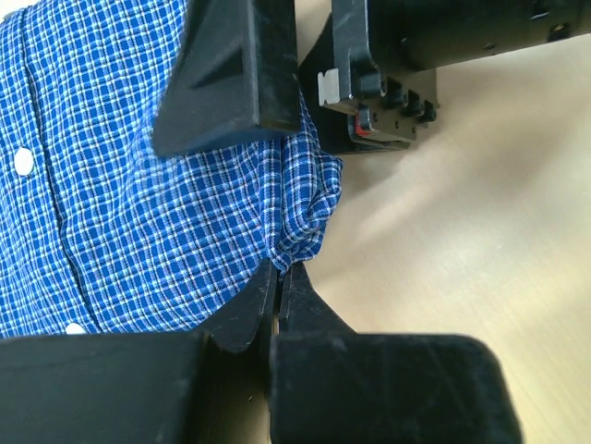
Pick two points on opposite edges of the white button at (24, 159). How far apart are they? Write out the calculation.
Real span ≈ 1.6 cm
Opposite edges: (24, 148), (24, 176)
Span in pixels = 176 - 148 = 28 px
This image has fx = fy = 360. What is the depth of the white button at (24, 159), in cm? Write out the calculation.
Depth = focal length · real span / span in pixels = 360 · 1.6 / 28 = 20.6 cm
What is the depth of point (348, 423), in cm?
2.9
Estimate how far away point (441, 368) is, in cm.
3.1
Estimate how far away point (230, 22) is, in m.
0.12
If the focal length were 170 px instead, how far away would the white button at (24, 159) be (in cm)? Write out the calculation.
Depth = focal length · real span / span in pixels = 170 · 1.6 / 28 = 9.7 cm
